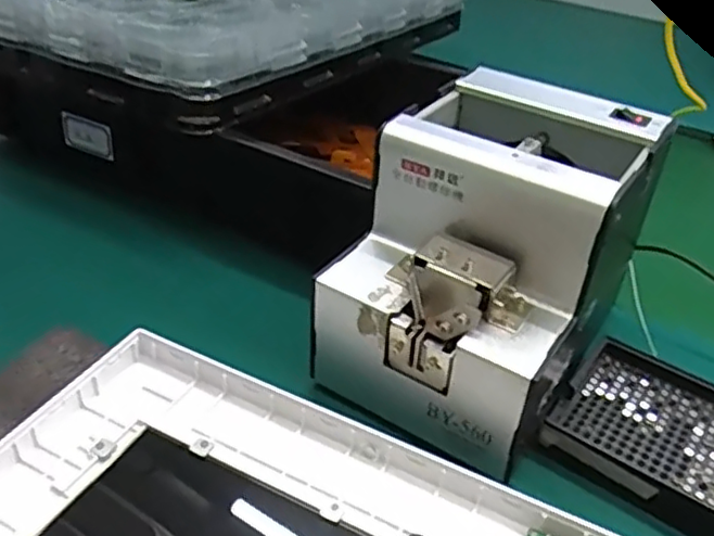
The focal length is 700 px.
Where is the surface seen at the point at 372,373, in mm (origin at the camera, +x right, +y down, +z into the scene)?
(8, 57, 374)

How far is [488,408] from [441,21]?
0.528 metres

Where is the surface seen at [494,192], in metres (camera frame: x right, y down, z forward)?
(0.067, -0.037, 0.341)

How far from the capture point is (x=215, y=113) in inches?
18.93

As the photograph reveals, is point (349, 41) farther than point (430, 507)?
Yes

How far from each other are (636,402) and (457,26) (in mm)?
555

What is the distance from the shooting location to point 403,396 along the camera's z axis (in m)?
0.366

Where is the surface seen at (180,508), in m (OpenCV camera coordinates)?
(-0.286, 0.390, 1.129)

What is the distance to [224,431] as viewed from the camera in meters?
0.364

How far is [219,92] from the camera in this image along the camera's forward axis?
0.474 meters

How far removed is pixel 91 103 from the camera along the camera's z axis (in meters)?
0.542

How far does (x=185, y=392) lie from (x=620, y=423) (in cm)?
24.1

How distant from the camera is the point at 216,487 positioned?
1.151 metres

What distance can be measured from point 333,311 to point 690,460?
20.2 cm

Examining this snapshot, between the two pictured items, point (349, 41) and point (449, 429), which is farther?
point (349, 41)

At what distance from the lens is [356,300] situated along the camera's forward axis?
1.148 feet

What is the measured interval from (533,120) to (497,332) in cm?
14.4

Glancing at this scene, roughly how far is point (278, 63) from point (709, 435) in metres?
0.377

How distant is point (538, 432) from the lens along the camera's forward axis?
374mm

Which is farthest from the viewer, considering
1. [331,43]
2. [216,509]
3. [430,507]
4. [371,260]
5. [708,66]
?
[216,509]

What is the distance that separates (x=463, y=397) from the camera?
0.341m

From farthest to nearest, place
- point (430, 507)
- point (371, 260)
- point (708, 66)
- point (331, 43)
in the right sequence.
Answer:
point (708, 66) → point (331, 43) → point (371, 260) → point (430, 507)

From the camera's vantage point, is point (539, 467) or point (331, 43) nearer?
point (539, 467)
